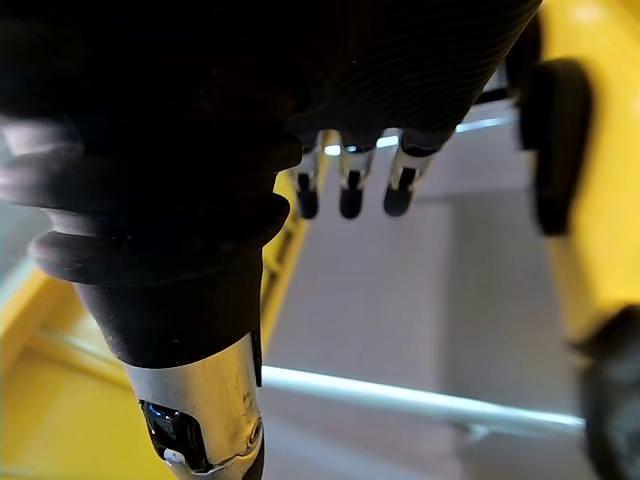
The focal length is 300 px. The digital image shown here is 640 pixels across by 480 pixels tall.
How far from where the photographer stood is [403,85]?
9.9cm

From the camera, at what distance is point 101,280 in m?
0.073

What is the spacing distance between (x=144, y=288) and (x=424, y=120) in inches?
3.71

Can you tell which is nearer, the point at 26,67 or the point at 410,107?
the point at 26,67

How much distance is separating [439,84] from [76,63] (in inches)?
3.89

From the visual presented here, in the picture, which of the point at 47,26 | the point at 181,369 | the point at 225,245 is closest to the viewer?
the point at 47,26

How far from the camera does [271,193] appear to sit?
3.18 inches

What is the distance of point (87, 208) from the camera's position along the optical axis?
0.216ft

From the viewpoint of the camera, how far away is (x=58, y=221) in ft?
0.228

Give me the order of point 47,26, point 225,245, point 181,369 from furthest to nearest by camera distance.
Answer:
point 181,369 > point 225,245 > point 47,26

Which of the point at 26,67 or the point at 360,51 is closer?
the point at 26,67

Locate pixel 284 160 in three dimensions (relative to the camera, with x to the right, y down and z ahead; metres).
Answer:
(-0.007, -0.024, 0.079)

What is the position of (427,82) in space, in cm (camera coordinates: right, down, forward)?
(3.8, -5.5, 9.8)

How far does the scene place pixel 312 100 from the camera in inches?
3.20

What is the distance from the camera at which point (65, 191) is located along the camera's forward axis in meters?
0.061

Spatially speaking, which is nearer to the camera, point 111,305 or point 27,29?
point 27,29

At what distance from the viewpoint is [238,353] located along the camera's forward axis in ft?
0.444

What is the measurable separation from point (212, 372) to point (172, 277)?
85 mm

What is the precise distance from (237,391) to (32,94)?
0.129 metres

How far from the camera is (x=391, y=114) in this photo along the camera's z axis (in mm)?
88

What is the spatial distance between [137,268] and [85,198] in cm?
1.8

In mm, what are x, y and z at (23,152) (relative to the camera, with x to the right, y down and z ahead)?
(-59, -21, 61)

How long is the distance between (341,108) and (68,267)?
3.16 inches
